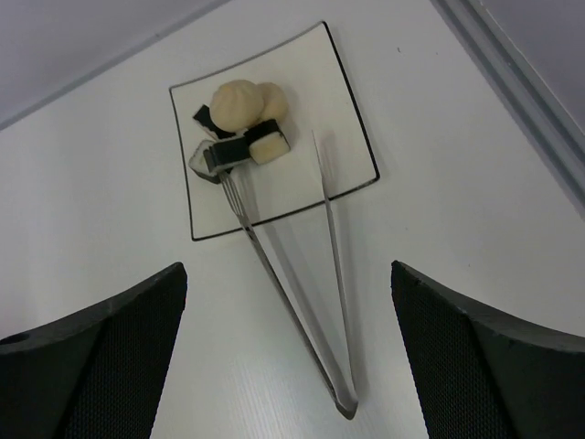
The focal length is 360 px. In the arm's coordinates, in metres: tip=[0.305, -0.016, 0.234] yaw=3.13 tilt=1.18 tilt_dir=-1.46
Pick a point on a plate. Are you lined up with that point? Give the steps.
Plate: pixel (352, 110)
Spot straight below the gripper: (351, 304)
Gap right in the picture ≈ 0.015 m
Gap up in the picture ≈ 0.212 m
Picture right, in the arm's axes = (cos(yaw), sin(yaw)) = (cos(3.13), sin(3.13)) = (-1.000, 0.012)
Picture up, in the arm's axes = (-sin(yaw), cos(yaw)) = (-0.012, -1.000)
Move = gap right × picture right + gap up × picture up = 0.015 × (-1.000, 0.012) + 0.212 × (-0.012, -1.000) = (-0.018, -0.212) m
Goal = tip + move = (0.305, -0.016) + (-0.018, -0.212) = (0.287, -0.228) m
Length of the move = √((-0.018)² + (-0.212)²) = 0.213 m
Lined up (within 0.02 m)? 0.213 ≥ 0.02, so no
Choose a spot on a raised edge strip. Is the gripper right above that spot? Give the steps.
Raised edge strip: pixel (512, 82)
Spot straight below the gripper: (351, 304)
Gap right in the picture ≈ 0.182 m
Gap up in the picture ≈ 0.222 m
Picture right, in the arm's axes = (cos(yaw), sin(yaw)) = (cos(3.13), sin(3.13)) = (-1.000, 0.012)
Picture up, in the arm's axes = (-sin(yaw), cos(yaw)) = (-0.012, -1.000)
Move = gap right × picture right + gap up × picture up = 0.182 × (-1.000, 0.012) + 0.222 × (-0.012, -1.000) = (-0.185, -0.220) m
Goal = tip + move = (0.305, -0.016) + (-0.185, -0.220) = (0.120, -0.236) m
Length of the move = √((-0.185)² + (-0.220)²) = 0.287 m
Lined up (within 0.02 m)? 0.287 ≥ 0.02, so no
